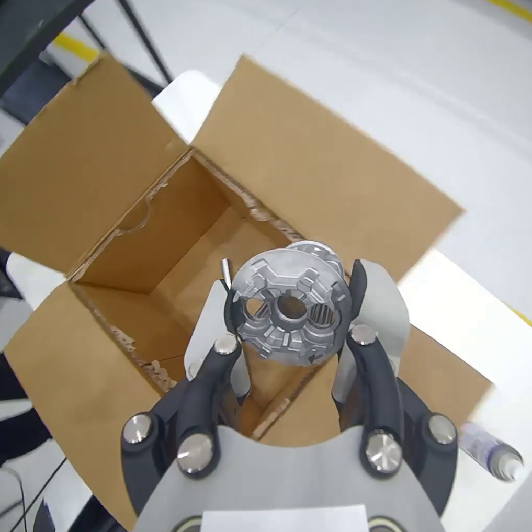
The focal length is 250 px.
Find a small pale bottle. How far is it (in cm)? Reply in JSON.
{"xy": [488, 453], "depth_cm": 31.3}
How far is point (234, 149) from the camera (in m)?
0.301
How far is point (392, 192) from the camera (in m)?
0.259
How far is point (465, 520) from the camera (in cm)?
35.9
